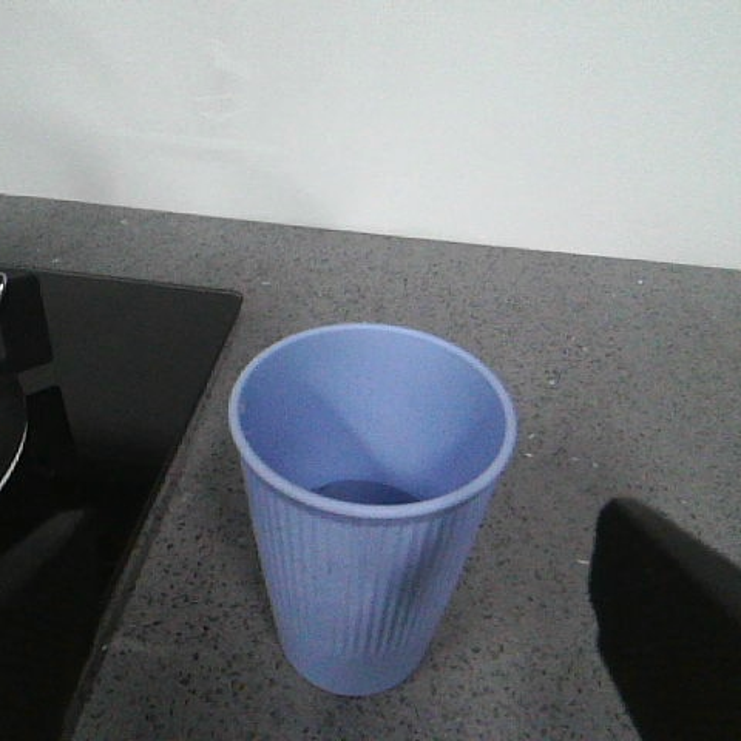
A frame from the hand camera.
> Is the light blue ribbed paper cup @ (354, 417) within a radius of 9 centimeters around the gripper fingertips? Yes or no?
no
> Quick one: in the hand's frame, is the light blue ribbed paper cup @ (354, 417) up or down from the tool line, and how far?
down 4.4 centimeters
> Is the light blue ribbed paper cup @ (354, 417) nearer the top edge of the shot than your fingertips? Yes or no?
yes
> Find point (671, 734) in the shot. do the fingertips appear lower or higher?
higher
